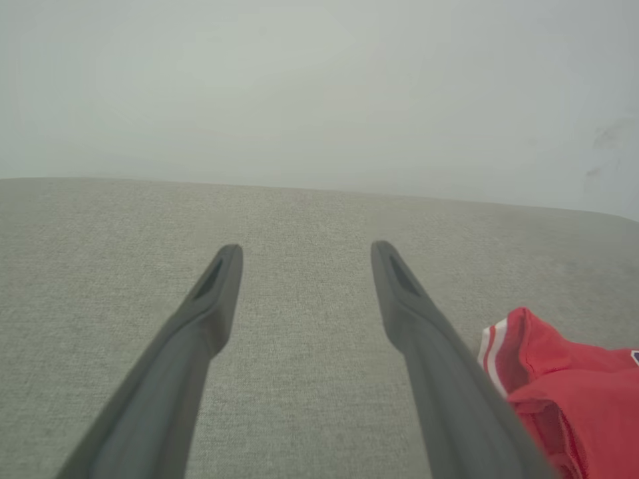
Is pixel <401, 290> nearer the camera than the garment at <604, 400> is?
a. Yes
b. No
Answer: a
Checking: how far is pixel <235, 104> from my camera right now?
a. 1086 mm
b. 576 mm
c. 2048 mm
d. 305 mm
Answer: b
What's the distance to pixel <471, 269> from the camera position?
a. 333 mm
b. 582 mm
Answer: a
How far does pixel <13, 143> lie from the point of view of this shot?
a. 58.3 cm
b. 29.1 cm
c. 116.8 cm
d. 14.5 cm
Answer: a
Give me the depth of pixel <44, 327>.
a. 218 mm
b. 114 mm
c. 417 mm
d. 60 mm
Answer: a
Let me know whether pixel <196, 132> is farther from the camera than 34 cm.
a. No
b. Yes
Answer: b
